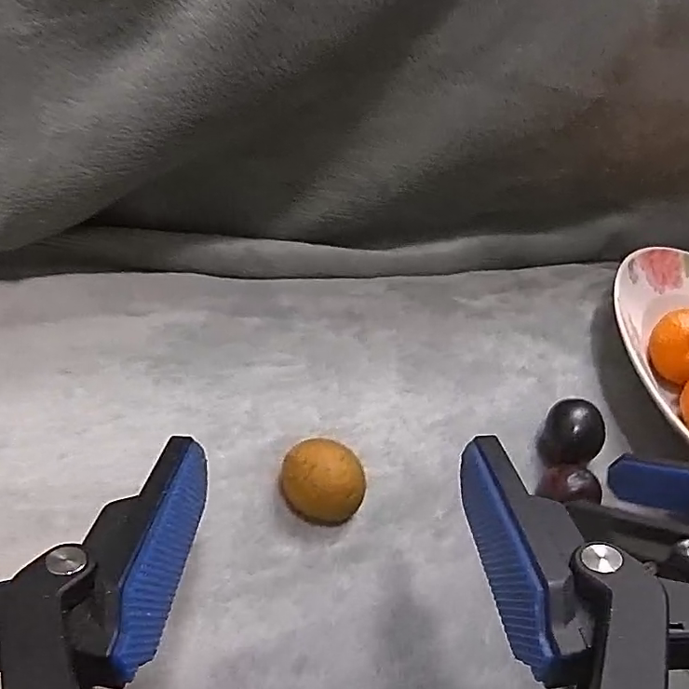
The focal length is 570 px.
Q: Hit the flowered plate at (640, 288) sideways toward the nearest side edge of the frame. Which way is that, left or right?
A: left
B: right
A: B
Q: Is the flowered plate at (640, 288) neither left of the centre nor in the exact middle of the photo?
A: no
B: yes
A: B
